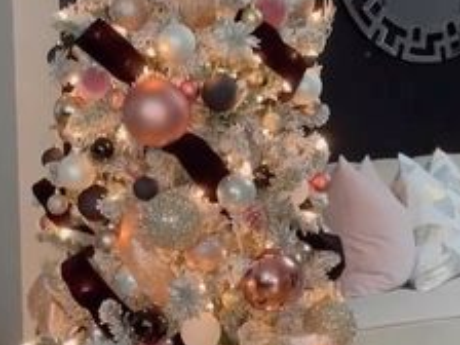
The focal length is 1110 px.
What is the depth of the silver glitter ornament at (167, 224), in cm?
200.0
